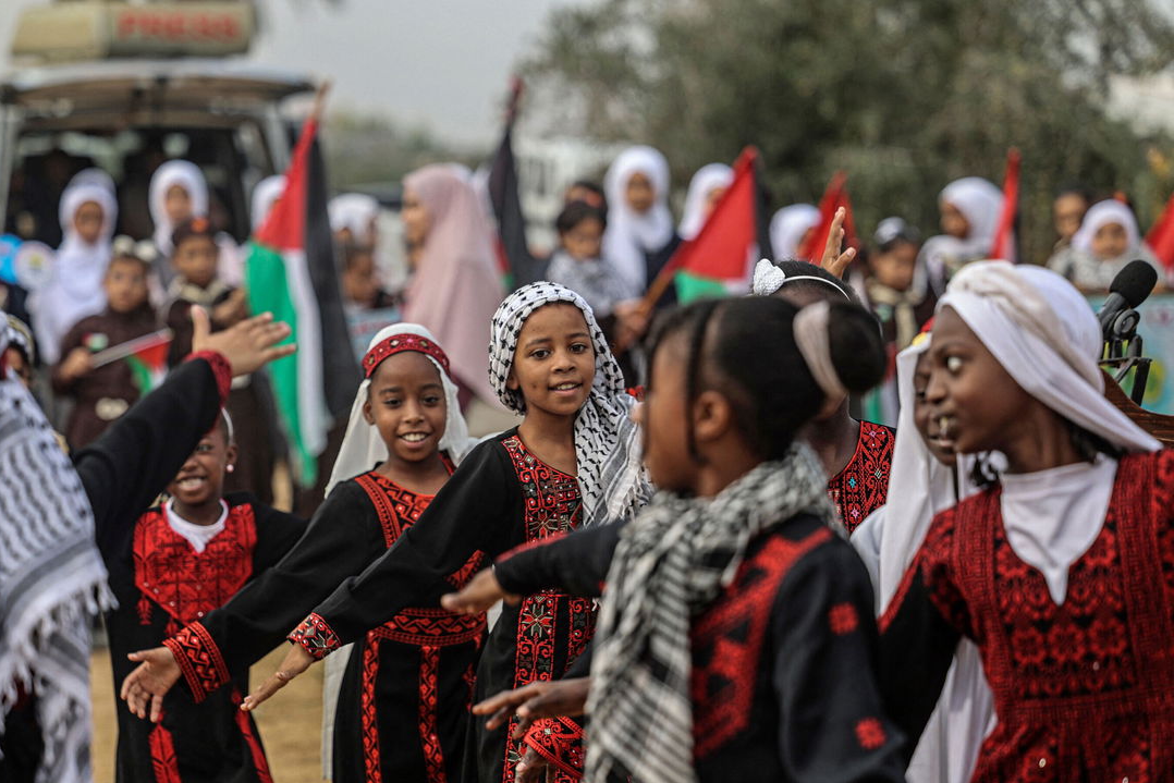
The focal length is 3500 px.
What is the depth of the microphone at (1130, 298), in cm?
749.8
